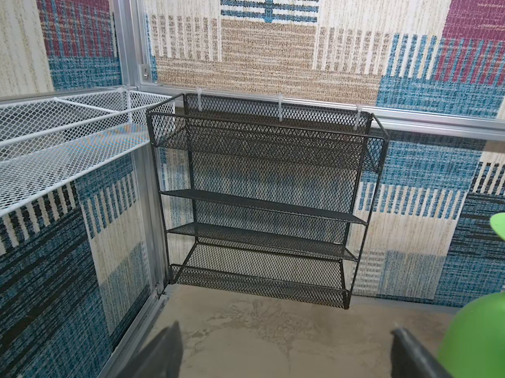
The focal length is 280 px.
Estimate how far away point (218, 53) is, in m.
0.480
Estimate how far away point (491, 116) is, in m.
0.491
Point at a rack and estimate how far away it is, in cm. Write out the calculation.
Position in the image: (266, 170)
Edges: (157, 180), (372, 211)
Size in the image = sqrt((372 - 157)^2 + (211 - 180)^2) = 217 px
Actual size: about 45.2 cm
Distance = focal length * actual size / size in the image = 280 * 45.2 / 217 = 58.3 cm
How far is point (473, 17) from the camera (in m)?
0.431
